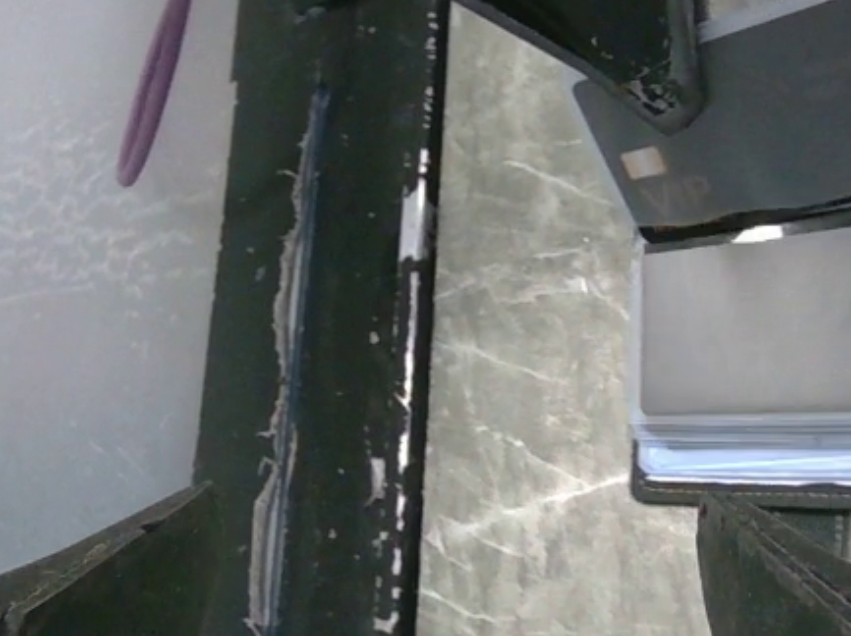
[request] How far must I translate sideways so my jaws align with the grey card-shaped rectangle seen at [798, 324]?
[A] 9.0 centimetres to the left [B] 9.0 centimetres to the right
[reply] B
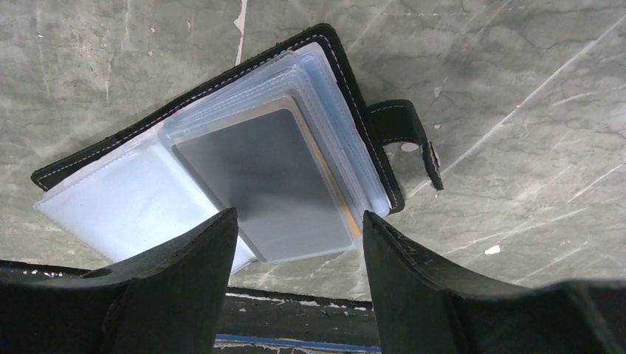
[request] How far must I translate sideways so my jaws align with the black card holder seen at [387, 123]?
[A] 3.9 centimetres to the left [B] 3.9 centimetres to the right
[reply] B
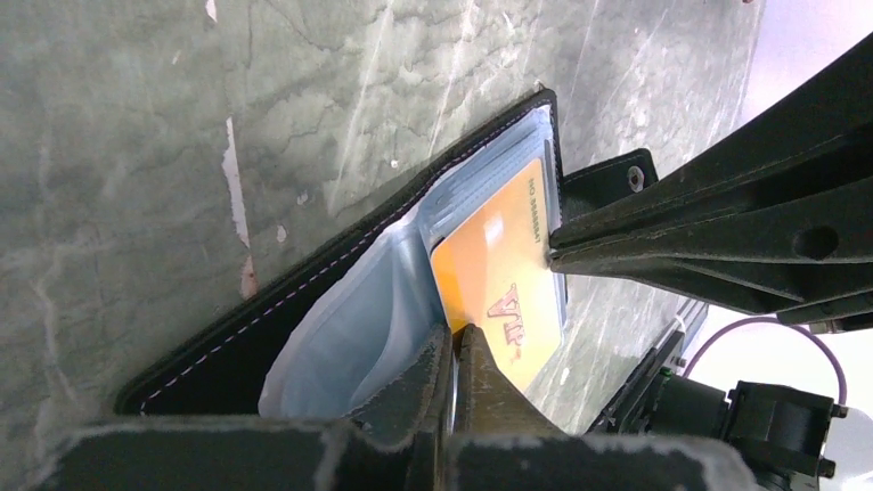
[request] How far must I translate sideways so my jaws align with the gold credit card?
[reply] 1.0 centimetres to the right
